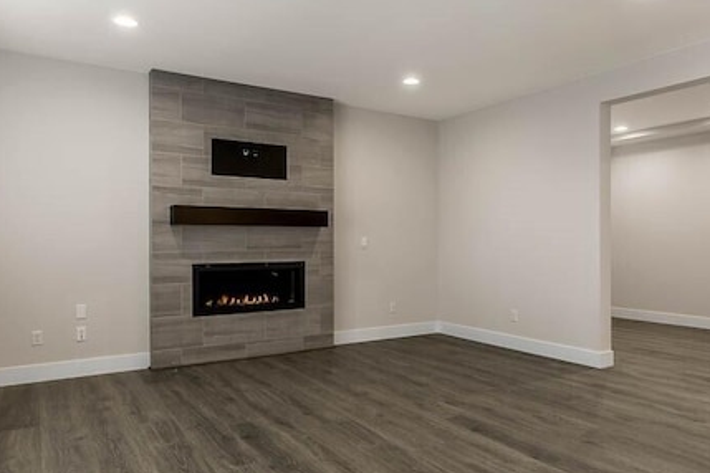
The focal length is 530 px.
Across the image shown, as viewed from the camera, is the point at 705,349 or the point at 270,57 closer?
the point at 270,57

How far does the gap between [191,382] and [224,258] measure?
130 centimetres

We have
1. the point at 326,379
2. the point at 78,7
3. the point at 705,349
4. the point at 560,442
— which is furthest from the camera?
the point at 705,349

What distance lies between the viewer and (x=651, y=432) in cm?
313

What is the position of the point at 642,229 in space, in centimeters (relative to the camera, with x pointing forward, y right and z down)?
(769, 435, -11)

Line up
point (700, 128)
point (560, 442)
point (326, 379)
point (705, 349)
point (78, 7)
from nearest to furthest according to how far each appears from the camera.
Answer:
point (560, 442)
point (78, 7)
point (326, 379)
point (705, 349)
point (700, 128)

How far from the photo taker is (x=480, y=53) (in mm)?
4383

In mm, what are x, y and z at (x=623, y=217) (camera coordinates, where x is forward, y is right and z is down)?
(7990, 4198, -298)

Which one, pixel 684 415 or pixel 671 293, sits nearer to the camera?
pixel 684 415

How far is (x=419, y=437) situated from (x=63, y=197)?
372 centimetres

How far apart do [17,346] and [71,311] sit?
1.53 feet

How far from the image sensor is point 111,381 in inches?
185

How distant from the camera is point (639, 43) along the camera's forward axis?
400cm

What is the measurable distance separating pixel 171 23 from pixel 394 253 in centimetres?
363

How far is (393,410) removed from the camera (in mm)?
3690

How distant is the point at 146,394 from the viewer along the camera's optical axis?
4274mm

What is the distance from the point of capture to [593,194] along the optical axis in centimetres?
486

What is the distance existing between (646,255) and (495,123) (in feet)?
11.6

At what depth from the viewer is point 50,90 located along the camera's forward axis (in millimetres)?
4868

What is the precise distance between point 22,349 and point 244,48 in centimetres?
312

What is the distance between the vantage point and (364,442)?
3136 millimetres

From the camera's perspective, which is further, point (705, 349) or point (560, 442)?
point (705, 349)

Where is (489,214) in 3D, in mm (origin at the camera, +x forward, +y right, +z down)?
(6134, 1582, -261)
